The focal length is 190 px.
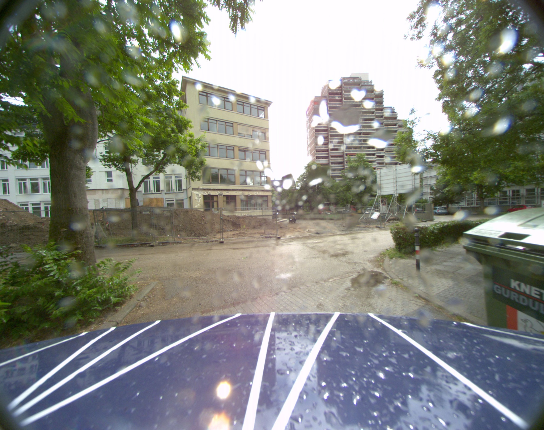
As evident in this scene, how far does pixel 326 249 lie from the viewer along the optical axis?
26.0 feet

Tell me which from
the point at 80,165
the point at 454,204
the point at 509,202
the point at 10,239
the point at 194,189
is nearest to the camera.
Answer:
the point at 80,165

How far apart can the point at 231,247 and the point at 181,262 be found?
3303mm

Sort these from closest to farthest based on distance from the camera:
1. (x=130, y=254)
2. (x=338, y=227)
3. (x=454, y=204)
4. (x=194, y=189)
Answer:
(x=130, y=254)
(x=338, y=227)
(x=194, y=189)
(x=454, y=204)

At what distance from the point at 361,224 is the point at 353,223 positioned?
1.20 meters

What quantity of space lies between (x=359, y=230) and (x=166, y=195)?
31.5 m

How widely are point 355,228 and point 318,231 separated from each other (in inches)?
169

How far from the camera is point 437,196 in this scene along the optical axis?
39.5m

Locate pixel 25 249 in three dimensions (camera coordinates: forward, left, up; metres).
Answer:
(9.68, 12.53, -1.62)

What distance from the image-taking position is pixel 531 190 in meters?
32.3

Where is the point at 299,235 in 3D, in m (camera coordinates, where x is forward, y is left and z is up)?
(12.99, -1.77, -1.26)

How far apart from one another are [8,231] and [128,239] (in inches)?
245

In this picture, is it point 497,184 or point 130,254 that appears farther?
point 497,184

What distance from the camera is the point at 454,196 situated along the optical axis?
1571 inches

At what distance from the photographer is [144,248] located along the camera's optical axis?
392 inches

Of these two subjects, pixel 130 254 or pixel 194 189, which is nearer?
pixel 130 254

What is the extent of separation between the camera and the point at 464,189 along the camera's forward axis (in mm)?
36020

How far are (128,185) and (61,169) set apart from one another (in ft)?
30.0

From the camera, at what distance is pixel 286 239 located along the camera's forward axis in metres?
11.3

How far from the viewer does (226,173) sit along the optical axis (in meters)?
36.2

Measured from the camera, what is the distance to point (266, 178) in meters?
35.4

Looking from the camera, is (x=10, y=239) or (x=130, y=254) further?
(x=10, y=239)

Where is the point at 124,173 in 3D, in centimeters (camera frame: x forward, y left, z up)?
(1091, 848, 251)
